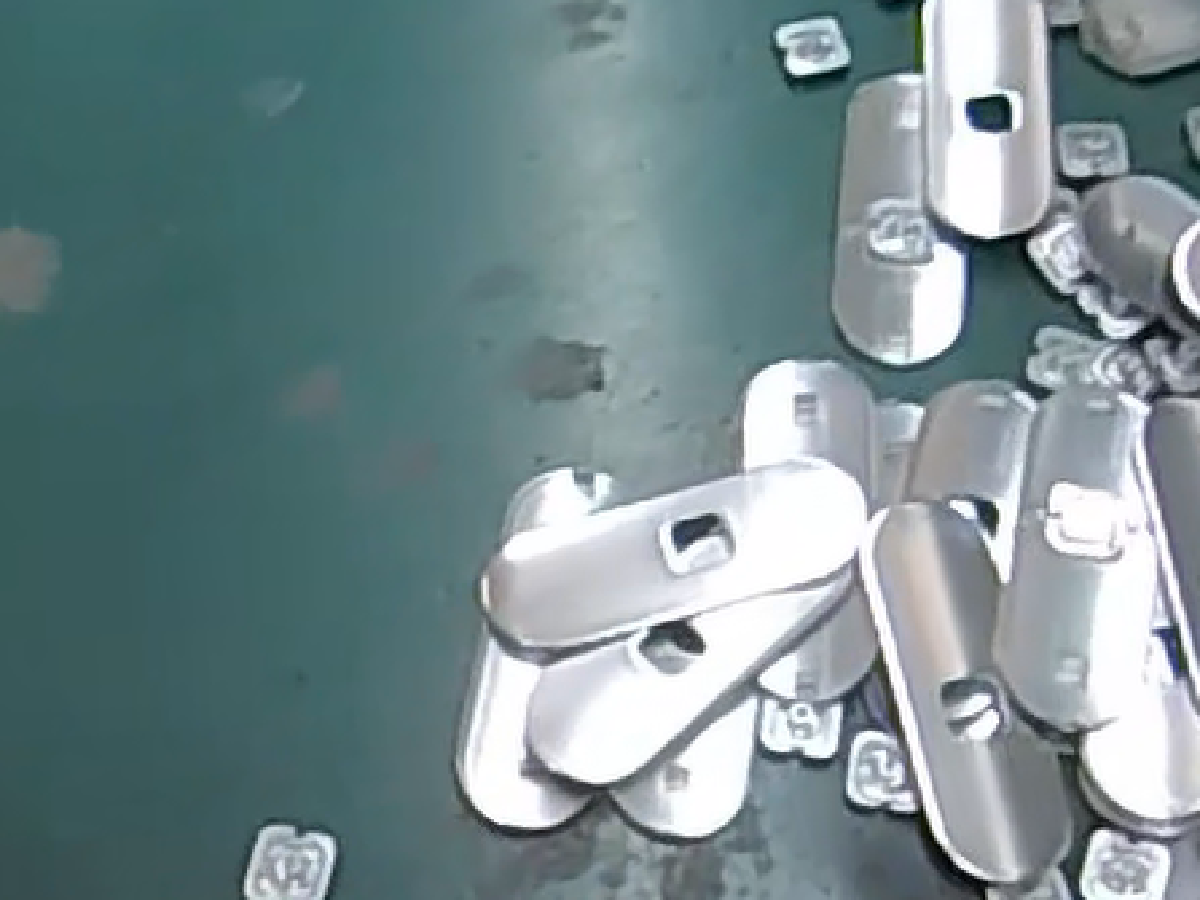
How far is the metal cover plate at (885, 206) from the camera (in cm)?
27.1
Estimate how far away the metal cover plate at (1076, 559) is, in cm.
24.3
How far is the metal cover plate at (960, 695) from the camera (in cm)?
23.5
